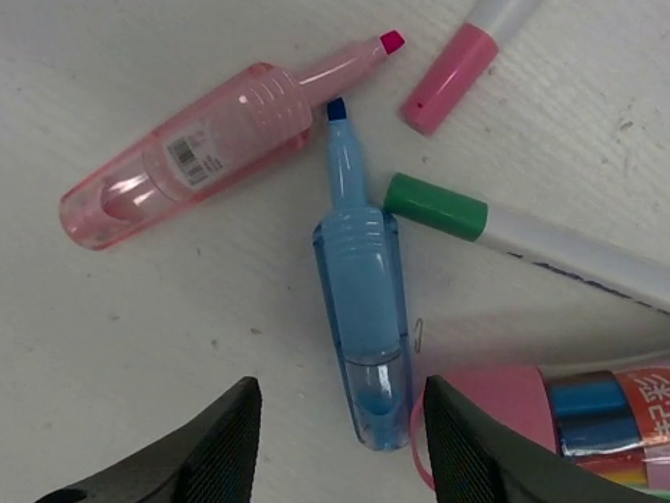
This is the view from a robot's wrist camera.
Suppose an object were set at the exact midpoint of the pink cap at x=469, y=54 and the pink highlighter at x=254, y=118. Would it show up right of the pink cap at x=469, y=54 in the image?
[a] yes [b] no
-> [b]
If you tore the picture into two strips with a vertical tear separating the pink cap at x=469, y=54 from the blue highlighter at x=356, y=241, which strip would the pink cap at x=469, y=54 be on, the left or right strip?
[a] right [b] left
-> [a]
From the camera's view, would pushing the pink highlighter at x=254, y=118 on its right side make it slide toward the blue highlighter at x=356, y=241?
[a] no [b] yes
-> [a]
